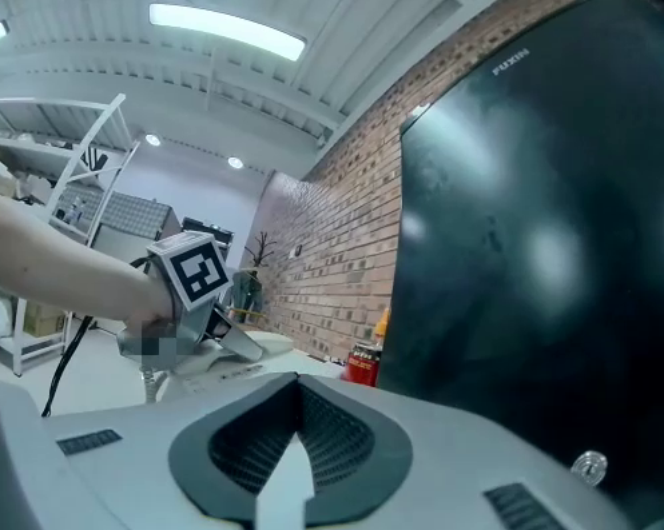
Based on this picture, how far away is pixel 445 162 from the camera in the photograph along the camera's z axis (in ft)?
0.70

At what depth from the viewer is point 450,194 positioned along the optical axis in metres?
0.20

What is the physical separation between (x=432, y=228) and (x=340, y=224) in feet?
3.47

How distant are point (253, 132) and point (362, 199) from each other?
1629 millimetres

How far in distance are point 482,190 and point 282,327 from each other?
1549 mm

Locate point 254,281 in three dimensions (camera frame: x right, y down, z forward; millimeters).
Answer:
(-878, 180, 2173)

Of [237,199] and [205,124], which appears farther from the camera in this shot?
[237,199]

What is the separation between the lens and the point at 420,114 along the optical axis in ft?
0.90

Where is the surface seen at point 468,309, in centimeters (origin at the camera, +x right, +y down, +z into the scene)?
(11.3, 3.5, 15.1)

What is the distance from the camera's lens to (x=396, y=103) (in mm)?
1082

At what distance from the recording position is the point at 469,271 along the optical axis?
0.16 meters

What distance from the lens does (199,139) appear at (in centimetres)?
191.7

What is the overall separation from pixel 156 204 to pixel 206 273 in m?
2.90

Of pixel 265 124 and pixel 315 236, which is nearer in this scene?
pixel 315 236

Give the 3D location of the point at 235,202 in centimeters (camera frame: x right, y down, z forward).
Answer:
(-269.6, -183.1, 522.9)

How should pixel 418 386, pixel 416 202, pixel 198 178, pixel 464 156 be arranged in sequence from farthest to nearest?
1. pixel 198 178
2. pixel 416 202
3. pixel 464 156
4. pixel 418 386

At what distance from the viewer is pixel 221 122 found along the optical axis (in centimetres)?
169.2

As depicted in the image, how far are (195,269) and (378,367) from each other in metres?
0.23

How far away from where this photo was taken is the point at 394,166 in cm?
94.5

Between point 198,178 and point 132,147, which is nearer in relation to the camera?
point 132,147

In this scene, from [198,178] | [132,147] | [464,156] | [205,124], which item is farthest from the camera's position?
[198,178]

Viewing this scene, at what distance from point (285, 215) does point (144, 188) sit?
15.665 feet

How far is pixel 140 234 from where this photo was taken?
6.108ft
